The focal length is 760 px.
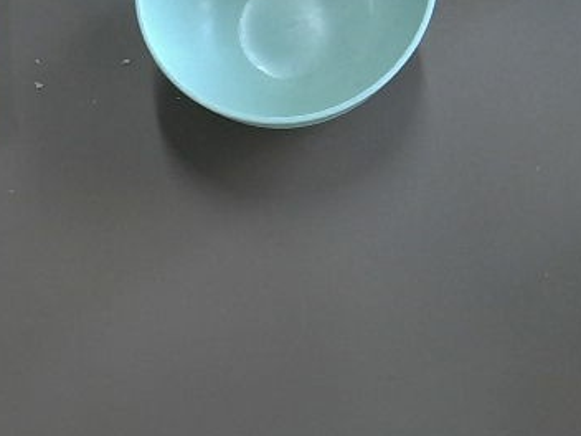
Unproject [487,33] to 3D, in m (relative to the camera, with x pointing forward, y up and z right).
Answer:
(0.395, 0.091, 0.097)

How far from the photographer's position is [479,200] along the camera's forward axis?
38.1 cm

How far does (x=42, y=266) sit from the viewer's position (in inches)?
15.37

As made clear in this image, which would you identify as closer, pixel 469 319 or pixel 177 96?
pixel 469 319

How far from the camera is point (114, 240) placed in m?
0.39

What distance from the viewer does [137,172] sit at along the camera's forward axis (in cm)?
39.5

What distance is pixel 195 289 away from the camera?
0.38m

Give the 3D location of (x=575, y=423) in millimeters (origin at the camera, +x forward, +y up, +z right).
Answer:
(360, -95, 131)

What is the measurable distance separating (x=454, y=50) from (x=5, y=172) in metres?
0.24

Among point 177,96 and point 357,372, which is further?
point 177,96

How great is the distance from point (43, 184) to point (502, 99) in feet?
0.78

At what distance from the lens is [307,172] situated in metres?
0.39

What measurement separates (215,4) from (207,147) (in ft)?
0.23

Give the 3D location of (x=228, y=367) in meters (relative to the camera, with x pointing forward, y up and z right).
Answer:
(0.375, -0.074, -0.031)

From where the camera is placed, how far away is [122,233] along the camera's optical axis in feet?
1.28

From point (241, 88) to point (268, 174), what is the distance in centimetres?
4.5

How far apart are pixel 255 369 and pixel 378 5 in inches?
7.39

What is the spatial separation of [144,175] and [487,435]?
211 mm

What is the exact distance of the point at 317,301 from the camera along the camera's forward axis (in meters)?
0.38

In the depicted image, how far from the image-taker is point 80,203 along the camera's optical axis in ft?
1.29
